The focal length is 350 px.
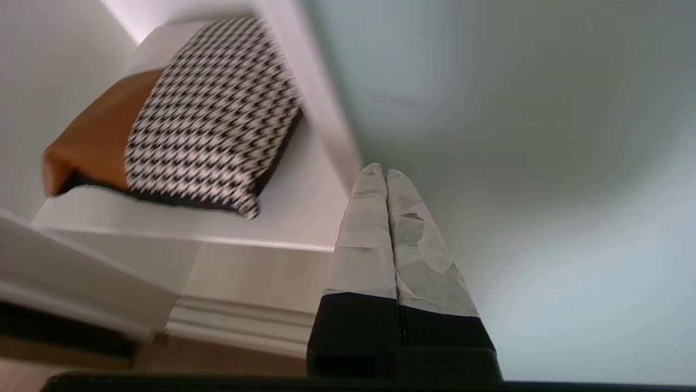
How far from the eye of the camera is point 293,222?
0.515m

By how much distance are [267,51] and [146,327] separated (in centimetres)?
83.3

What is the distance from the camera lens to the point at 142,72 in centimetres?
60.3

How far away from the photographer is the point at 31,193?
2.159ft

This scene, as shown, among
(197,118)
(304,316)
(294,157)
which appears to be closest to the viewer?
(197,118)

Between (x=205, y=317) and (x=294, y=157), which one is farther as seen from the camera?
(x=205, y=317)

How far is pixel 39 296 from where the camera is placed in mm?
701

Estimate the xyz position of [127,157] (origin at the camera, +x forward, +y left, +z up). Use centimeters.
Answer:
(50.6, 32.7, 6.0)

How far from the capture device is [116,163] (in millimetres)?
510

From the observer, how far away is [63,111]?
698 mm

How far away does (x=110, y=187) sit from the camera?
1.816ft

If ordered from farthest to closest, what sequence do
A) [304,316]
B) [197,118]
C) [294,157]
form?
[304,316], [294,157], [197,118]

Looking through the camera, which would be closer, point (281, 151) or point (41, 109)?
point (281, 151)

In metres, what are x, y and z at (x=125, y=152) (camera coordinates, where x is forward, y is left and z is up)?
(0.507, 0.330, 0.067)

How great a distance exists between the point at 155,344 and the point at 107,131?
0.839 metres

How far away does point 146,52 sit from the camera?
0.663 meters

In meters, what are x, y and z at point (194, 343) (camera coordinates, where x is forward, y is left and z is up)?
(1.068, 0.481, -0.443)

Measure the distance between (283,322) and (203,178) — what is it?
0.590 metres

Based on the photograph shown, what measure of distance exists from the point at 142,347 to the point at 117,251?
445mm

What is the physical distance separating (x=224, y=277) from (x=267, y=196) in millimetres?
608

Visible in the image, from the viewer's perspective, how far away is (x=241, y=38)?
2.013ft

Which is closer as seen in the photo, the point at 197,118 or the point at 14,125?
the point at 197,118

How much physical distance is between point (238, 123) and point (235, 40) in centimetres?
22.4
